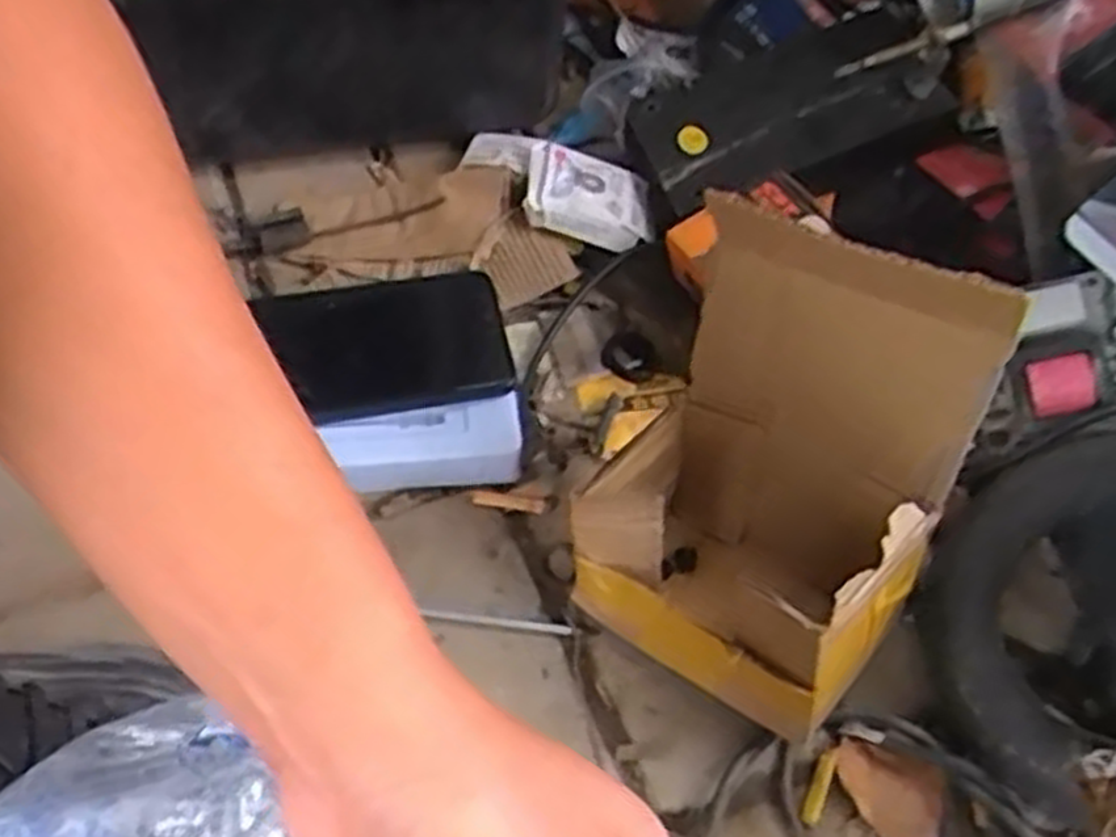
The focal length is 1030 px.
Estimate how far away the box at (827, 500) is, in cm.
44.5
